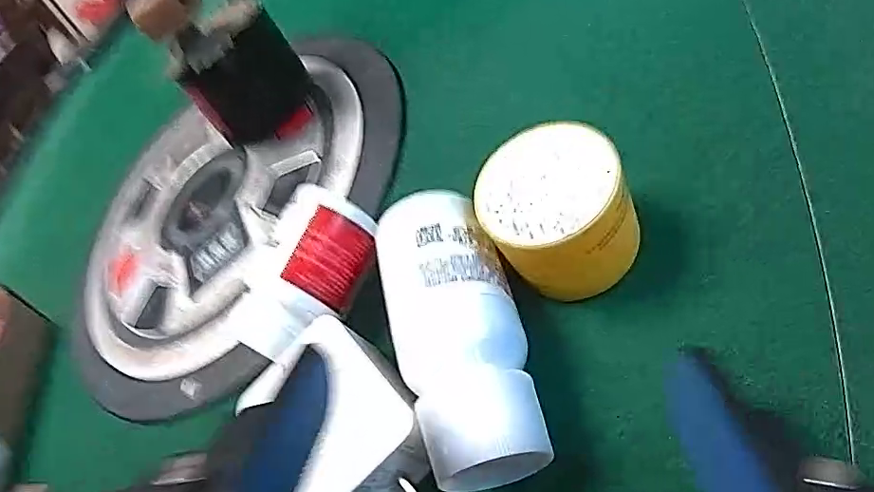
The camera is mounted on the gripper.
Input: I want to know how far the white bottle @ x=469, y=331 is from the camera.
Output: 0.144 metres
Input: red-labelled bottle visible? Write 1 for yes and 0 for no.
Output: 1
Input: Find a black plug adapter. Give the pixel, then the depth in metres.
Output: There isn't a black plug adapter in this view.
